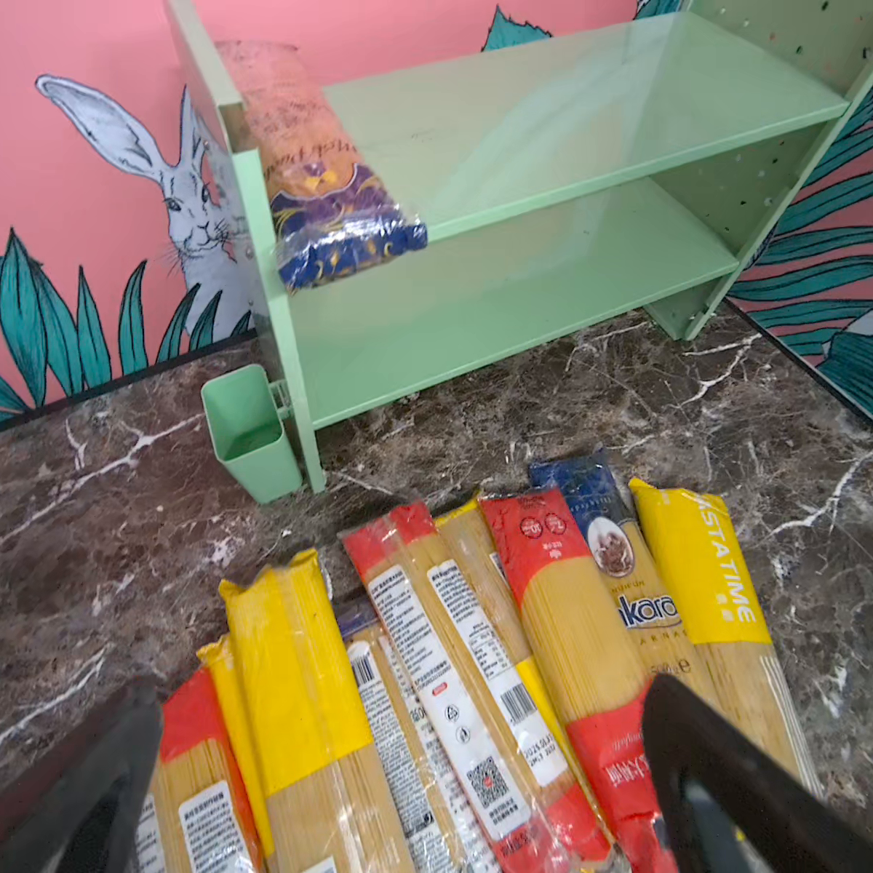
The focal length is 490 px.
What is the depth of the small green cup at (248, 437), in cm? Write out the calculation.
Actual size ~ 12.4 cm
Endpoints: (226, 374), (271, 501)
Apparent size = sqrt((271 - 226)**2 + (501 - 374)**2) = 135 px
Depth = focal length * actual size / apparent size = 490 * 12.4 / 135 = 45.0 cm
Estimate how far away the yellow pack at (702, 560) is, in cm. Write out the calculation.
Actual size ~ 8.0 cm
Endpoints: (661, 575), (740, 548)
Apparent size = sqrt((740 - 661)**2 + (575 - 548)**2) = 83 px
Depth = focal length * actual size / apparent size = 490 * 8.0 / 83 = 47.2 cm
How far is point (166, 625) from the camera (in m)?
0.45
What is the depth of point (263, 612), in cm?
40.7
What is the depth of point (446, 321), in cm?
47.6
